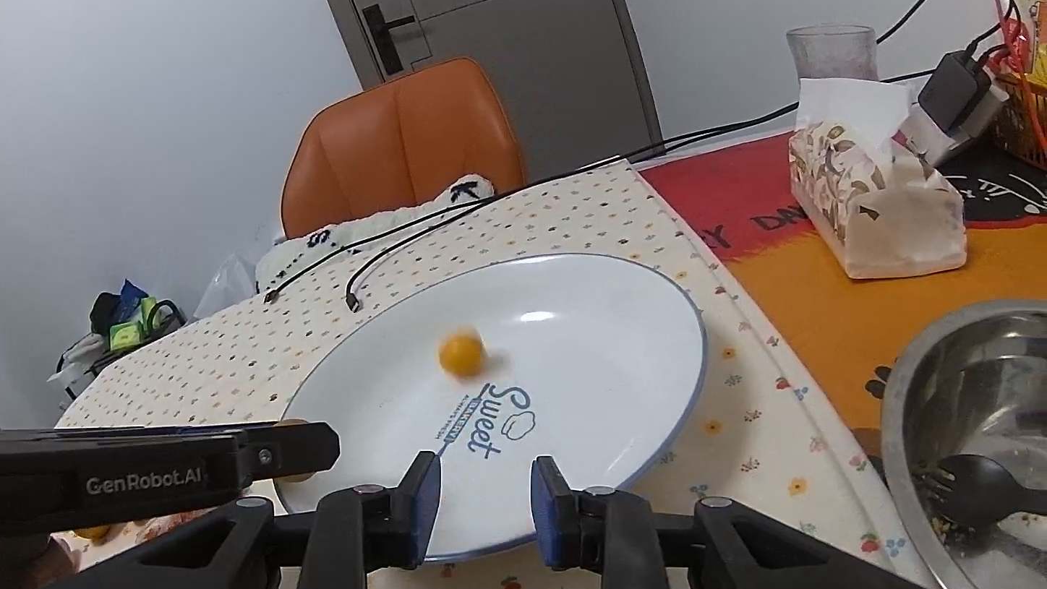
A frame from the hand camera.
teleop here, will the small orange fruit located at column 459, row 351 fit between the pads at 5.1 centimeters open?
Yes
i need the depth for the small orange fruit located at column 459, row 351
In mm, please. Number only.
287
